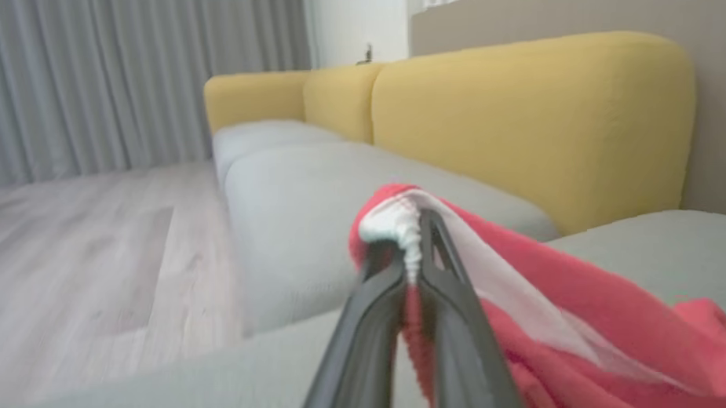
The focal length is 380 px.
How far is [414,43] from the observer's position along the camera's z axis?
182.6 centimetres

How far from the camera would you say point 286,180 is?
3.422 feet

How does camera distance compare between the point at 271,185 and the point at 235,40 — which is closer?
the point at 271,185

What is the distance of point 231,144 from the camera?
1.897m

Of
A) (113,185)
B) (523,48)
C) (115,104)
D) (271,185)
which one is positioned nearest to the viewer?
(523,48)

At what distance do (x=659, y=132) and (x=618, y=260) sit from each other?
0.424 meters

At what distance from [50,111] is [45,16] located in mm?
676

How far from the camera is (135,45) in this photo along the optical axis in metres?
3.129

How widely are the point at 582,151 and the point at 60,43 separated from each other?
11.901 feet

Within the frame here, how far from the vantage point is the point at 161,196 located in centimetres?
243.8

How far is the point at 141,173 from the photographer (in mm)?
3127

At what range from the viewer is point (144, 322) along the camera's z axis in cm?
116.5

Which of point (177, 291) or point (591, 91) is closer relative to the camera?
point (591, 91)

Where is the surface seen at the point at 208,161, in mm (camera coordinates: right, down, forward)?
(-1306, -369, 3430)

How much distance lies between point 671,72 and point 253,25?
338.5 cm

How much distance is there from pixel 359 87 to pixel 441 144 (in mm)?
701

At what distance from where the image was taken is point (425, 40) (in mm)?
1738

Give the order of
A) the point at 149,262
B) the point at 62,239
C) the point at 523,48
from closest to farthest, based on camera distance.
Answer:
the point at 523,48 < the point at 149,262 < the point at 62,239

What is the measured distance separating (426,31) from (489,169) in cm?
102.9

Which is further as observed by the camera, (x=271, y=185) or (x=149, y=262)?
(x=149, y=262)

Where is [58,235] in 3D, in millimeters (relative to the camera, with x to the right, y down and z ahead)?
(-1412, 147, 1923)

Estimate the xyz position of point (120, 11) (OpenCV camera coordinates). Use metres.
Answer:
(-1.832, -1.465, 3.032)

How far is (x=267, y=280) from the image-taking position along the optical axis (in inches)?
24.94
